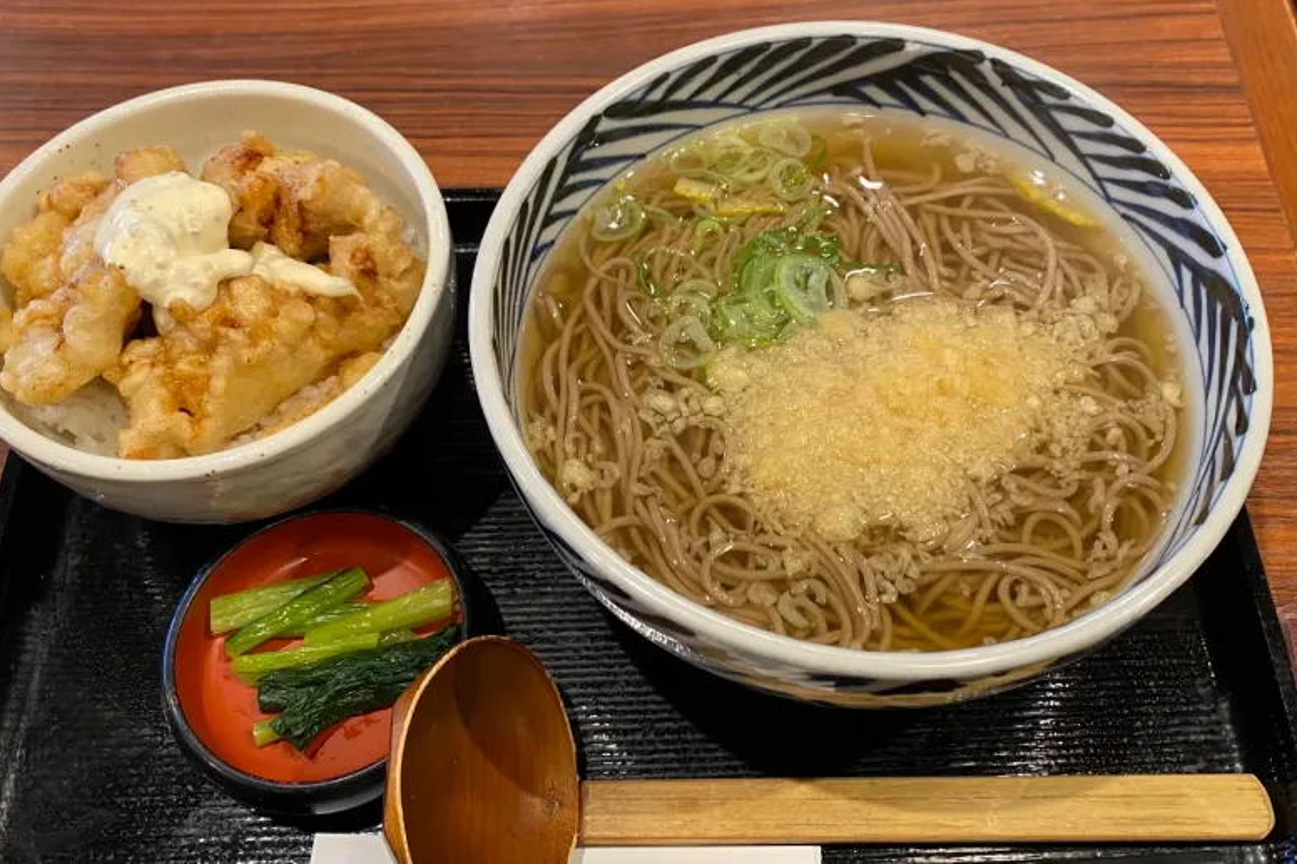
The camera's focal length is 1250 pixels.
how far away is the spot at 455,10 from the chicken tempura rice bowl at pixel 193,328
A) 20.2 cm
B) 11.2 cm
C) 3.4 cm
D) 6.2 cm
A)
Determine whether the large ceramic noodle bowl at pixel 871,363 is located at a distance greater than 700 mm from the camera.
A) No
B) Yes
A)
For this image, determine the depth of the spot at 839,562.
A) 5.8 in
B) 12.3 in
B)
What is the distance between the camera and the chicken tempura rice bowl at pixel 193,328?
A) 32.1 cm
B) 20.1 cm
A)
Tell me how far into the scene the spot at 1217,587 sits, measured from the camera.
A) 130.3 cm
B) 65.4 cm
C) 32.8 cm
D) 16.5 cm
C)
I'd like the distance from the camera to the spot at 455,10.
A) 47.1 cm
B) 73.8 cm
A)
